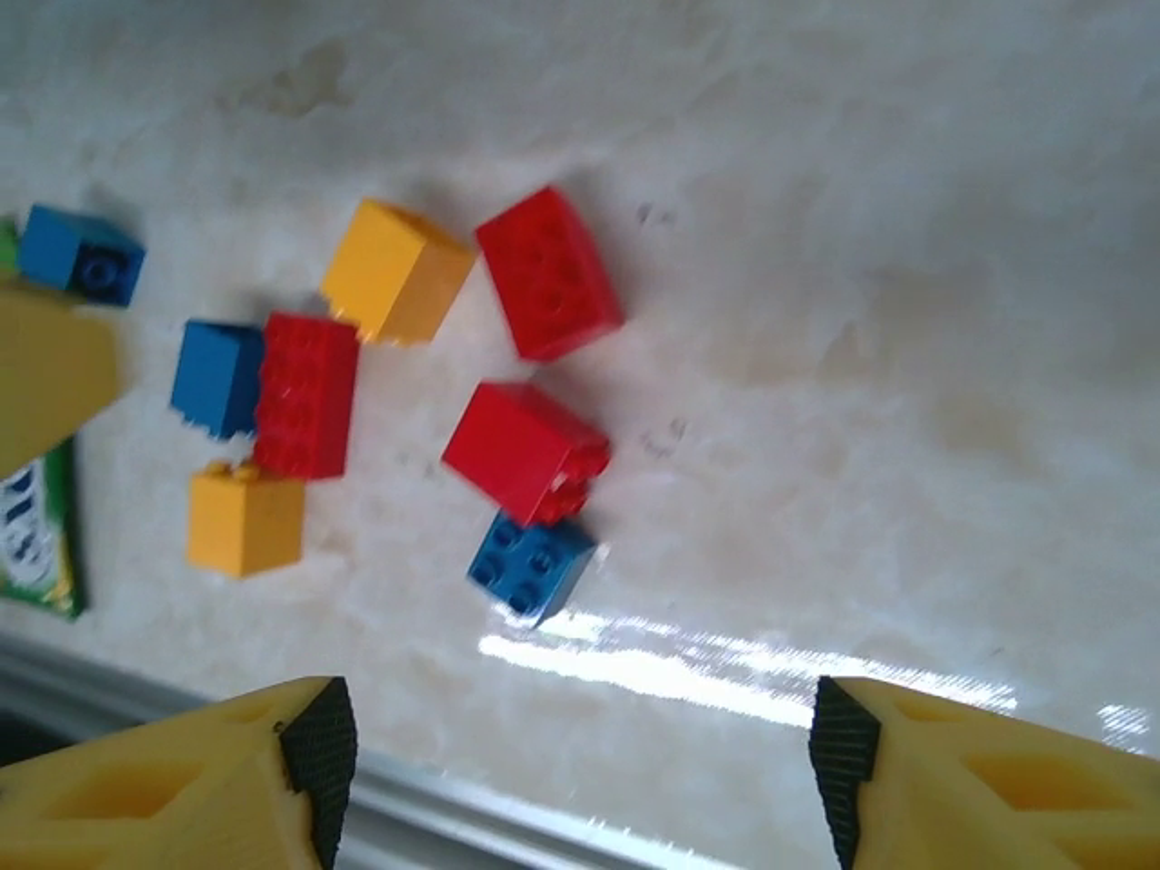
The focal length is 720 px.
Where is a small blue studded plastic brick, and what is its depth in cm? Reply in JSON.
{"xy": [530, 566], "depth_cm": 23.5}
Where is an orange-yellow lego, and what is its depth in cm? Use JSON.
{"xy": [396, 272], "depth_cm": 24.0}
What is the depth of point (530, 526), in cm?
23.7
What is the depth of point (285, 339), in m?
0.28
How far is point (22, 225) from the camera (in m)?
0.38
